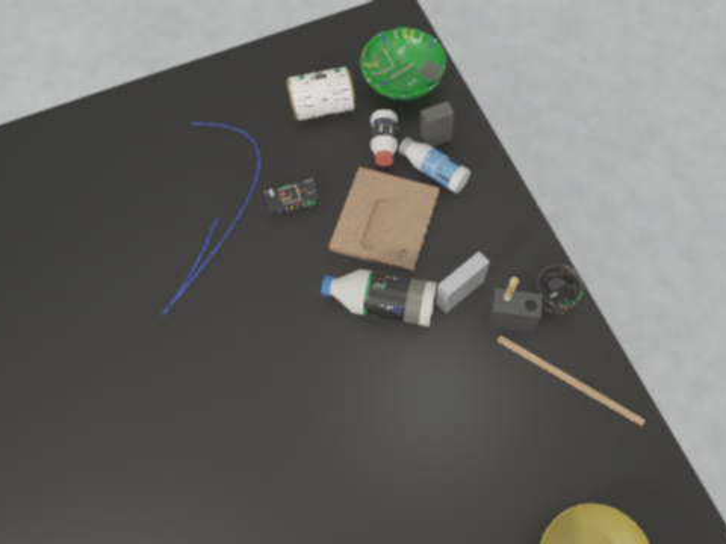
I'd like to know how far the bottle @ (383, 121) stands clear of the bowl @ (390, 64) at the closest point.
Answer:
3 cm
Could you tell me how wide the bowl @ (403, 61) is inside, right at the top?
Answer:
15 cm
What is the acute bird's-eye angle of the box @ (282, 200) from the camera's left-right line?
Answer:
16 deg
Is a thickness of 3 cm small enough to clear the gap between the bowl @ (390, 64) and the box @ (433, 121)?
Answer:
yes
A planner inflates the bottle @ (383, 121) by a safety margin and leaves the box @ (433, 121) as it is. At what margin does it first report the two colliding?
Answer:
4 cm
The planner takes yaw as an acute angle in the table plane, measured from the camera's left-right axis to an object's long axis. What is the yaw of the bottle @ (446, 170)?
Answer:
38 deg
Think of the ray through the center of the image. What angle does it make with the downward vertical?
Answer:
23 deg
